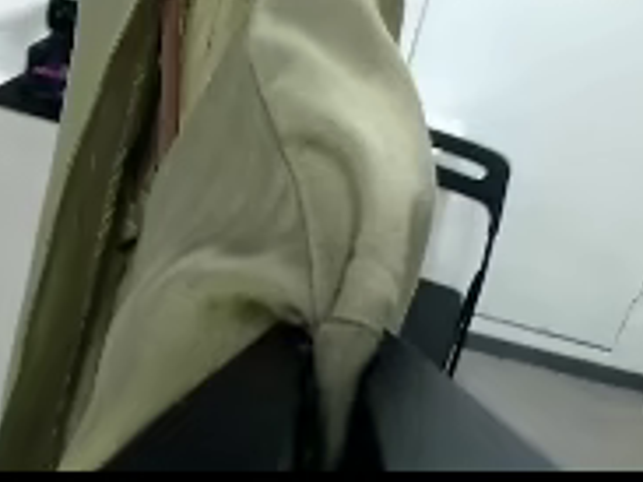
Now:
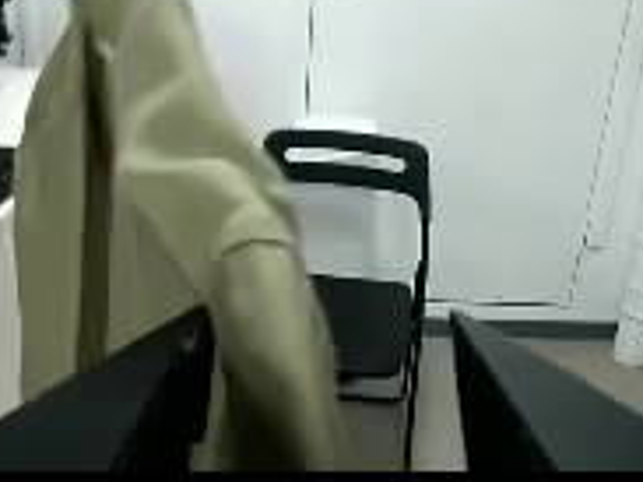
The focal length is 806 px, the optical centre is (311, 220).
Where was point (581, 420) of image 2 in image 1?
on the gripper
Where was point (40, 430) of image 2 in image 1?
on the gripper
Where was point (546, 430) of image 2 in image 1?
on the gripper
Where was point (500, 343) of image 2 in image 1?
on the gripper
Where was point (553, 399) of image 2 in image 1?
on the gripper
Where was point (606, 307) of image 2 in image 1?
out of view
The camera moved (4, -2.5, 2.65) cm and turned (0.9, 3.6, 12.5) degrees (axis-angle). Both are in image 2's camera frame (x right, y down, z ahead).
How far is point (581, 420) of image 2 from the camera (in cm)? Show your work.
Match in image 1: it moves with the camera, so can't triangulate
Depth by eye ≈ 13.7 cm
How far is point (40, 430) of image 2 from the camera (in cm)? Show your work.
Match in image 1: it moves with the camera, so can't triangulate
Depth by eye ≈ 12.7 cm
